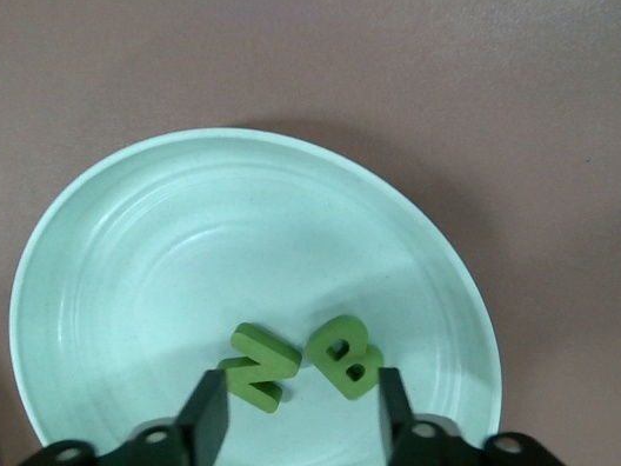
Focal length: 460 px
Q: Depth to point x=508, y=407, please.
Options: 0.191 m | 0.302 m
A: 0.191 m
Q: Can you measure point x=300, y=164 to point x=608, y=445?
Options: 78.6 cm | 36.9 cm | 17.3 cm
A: 17.3 cm
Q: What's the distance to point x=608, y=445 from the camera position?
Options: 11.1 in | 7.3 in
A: 7.3 in
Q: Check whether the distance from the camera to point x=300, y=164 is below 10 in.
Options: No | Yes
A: Yes
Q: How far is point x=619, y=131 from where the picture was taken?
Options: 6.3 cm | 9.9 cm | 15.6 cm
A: 15.6 cm
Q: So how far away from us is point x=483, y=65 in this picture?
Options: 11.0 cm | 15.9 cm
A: 15.9 cm
